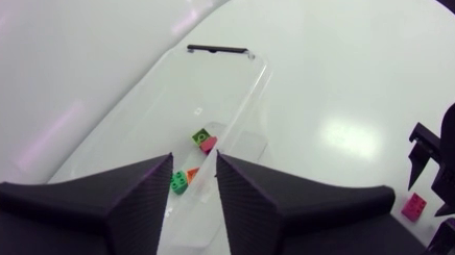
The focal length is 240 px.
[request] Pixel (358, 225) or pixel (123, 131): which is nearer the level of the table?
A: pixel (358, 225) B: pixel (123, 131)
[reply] B
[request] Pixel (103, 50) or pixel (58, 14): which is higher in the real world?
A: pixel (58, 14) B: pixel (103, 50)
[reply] A
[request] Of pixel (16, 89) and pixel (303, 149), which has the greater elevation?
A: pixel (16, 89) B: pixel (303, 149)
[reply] A
